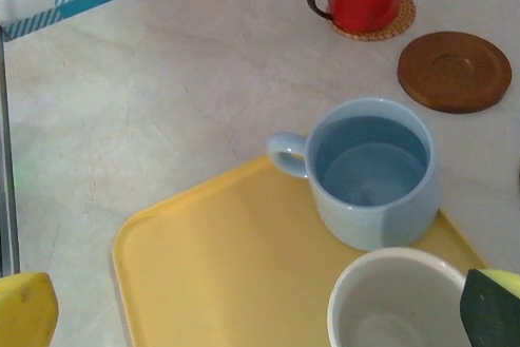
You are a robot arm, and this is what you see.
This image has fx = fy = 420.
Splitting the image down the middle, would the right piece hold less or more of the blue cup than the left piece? more
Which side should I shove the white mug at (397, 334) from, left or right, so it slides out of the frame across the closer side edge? left
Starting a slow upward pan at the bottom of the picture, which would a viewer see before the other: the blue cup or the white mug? the white mug
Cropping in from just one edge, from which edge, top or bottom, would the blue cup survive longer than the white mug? bottom
